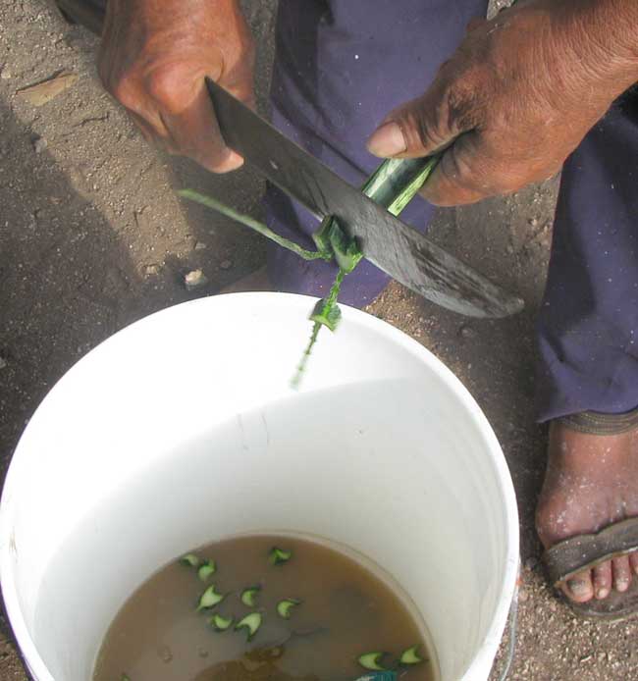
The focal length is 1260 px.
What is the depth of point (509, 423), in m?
1.31
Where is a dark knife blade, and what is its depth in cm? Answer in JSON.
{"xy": [359, 214], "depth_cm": 81.4}
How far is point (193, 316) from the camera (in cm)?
92.0
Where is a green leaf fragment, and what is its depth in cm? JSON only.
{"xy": [344, 248], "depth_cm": 85.6}
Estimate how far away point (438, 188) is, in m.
0.91
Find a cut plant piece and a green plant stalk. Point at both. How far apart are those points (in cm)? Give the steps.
Cut plant piece: pixel (398, 182), depth ≈ 91.6 cm
Green plant stalk: pixel (254, 225), depth ≈ 84.4 cm
Offset in the image plane ≈ 10.8 cm
Depth offset = 91.6 - 84.4 = 7.2 cm
Total distance = sqrt(offset in the image plane^2 + depth offset^2) = sqrt(10.8^2 + 7.2^2) = 13.0 cm
